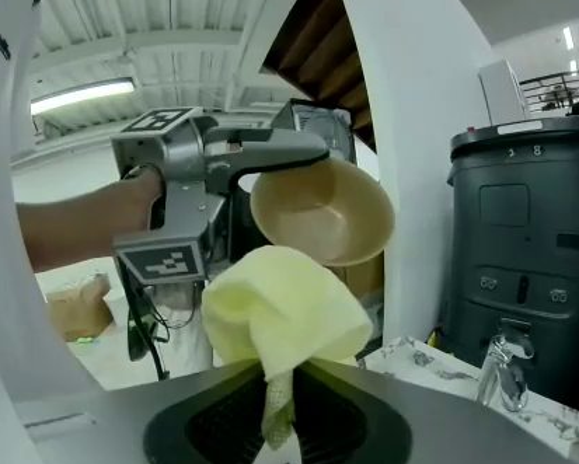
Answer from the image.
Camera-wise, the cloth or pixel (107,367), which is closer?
The cloth.
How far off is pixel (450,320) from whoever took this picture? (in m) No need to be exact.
0.66 meters.
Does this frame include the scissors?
No.
